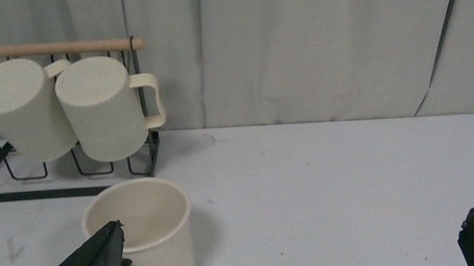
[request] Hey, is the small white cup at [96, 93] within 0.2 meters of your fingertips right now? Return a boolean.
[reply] False
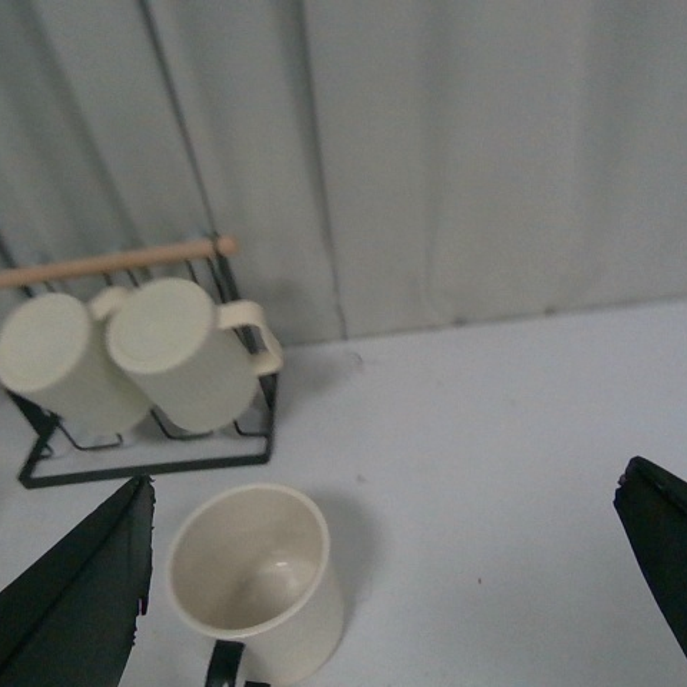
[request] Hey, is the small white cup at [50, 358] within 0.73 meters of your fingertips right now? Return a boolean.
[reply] True
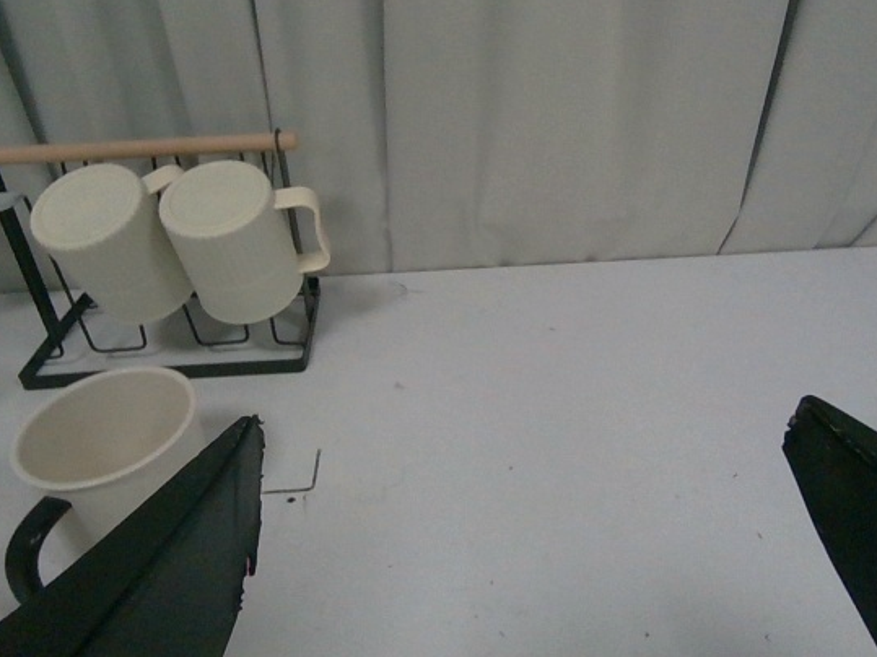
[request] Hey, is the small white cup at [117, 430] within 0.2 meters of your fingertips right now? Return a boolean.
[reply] False
